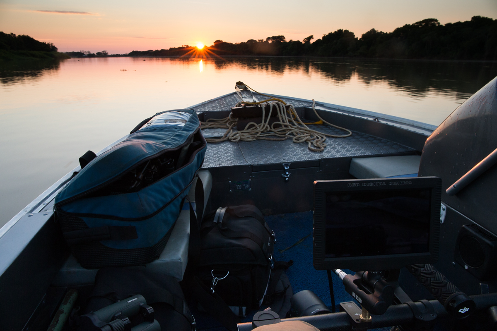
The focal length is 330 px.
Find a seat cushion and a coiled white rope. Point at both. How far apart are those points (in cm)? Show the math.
Seat cushion: at (164, 261), depth ≈ 88.5 cm
Coiled white rope: at (275, 128), depth ≈ 218.7 cm
Difference across the image ≈ 65.1 cm
Depth difference = 218.7 − 88.5 = 130.2 cm
Straight-line distance = √(difference across the image² + depth difference²) = √(65.1² + 130.2²) = 145.6 cm
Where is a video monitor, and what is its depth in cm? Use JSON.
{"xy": [376, 223], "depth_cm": 63.0}
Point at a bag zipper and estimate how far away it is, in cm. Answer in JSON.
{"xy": [125, 171], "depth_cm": 85.1}
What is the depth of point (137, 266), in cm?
87.1
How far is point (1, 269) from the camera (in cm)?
68.0
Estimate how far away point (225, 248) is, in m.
1.012
